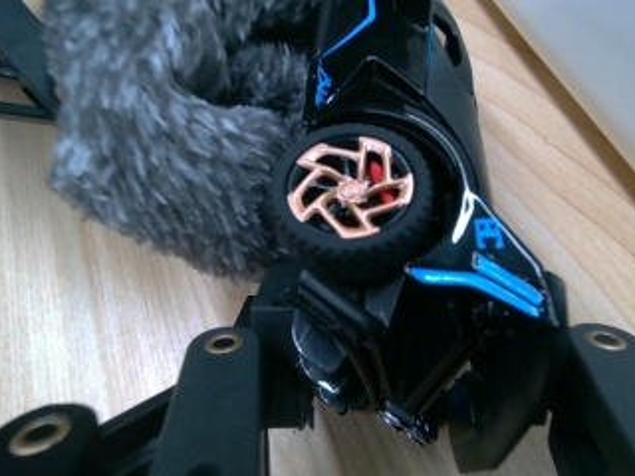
Q1. please estimate depth for the black toy car @ <397, 199>
In cm, please.
A1. 6.8

Q2. From this vantage point, how far off is point <550, 310>? In cm, please.
A2. 5.9

Q3. What is the distance between the camera and point <507, 344>? In cm, please.
A3. 6.4

